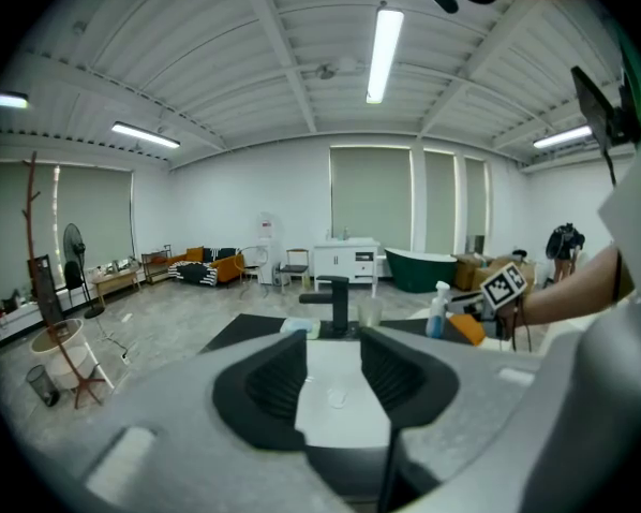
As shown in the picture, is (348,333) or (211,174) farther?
(211,174)

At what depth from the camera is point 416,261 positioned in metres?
2.128

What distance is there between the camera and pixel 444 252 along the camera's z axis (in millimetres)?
2726

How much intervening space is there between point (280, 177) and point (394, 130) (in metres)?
2.207

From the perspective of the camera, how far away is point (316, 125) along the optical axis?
88.86 inches

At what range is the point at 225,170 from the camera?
111.47 inches

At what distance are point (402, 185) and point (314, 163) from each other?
1.665 metres

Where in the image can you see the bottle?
(437, 313)

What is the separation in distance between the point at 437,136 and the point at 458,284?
2634mm

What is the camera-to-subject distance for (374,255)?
93.13 inches

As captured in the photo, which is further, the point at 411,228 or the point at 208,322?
the point at 411,228

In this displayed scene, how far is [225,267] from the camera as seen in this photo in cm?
270.3

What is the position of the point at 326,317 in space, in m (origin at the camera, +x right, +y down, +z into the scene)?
(0.066, 0.718, 1.850)

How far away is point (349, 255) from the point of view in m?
2.397

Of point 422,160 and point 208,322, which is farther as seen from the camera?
point 422,160

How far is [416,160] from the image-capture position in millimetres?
2404

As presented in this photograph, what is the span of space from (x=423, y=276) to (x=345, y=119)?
285.5 centimetres

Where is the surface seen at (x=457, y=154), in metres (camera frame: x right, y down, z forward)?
(2.694, -2.015, 2.218)
